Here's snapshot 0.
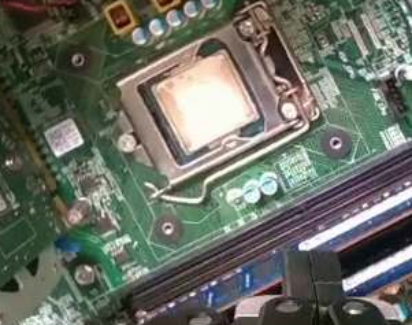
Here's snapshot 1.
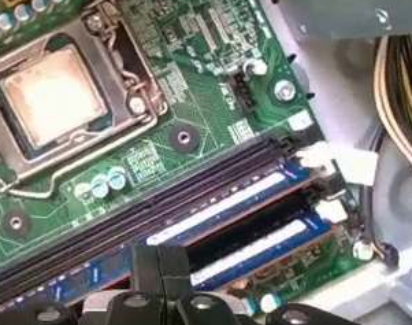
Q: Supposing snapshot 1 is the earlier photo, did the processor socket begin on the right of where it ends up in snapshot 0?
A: No
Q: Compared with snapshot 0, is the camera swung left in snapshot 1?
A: No
